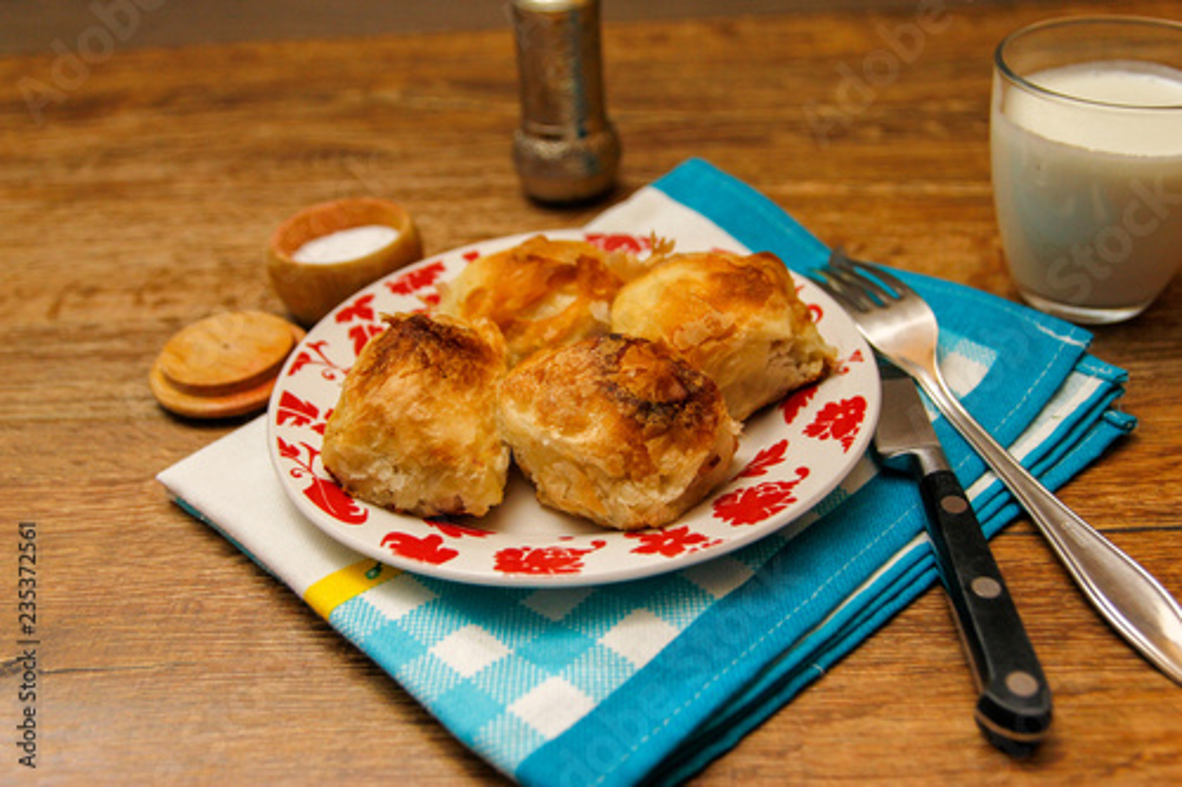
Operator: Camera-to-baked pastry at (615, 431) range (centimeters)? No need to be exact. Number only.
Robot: 50
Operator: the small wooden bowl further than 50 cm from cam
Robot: yes
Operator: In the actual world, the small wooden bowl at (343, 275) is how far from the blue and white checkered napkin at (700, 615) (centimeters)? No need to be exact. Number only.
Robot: 23
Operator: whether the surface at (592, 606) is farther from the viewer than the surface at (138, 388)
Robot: no
